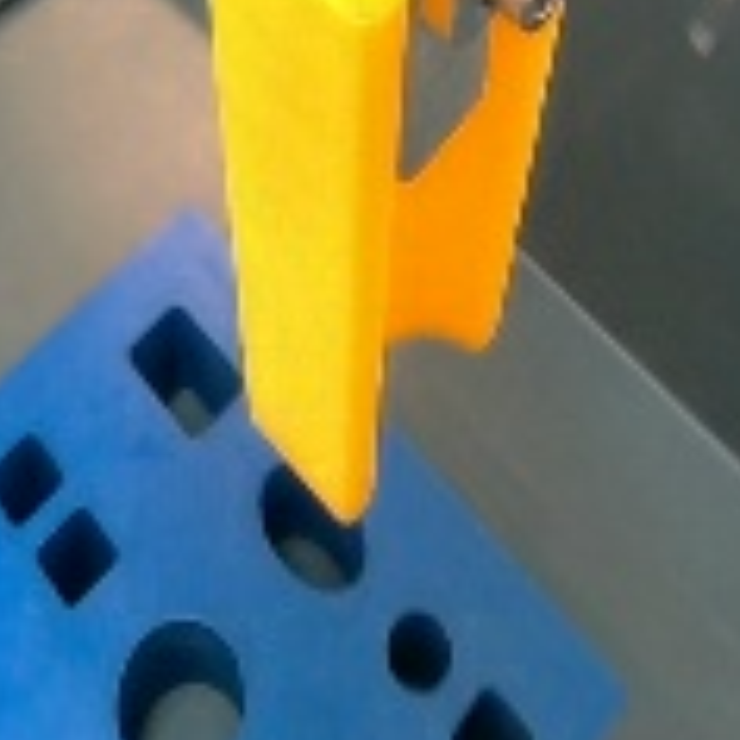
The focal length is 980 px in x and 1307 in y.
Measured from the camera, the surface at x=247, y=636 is 34.6cm away.
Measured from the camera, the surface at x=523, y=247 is 48.6cm away.
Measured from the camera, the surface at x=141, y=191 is 48.6cm away.
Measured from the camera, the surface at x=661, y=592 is 41.9cm away.
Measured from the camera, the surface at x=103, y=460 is 36.9cm away.
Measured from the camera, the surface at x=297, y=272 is 15.0cm away.
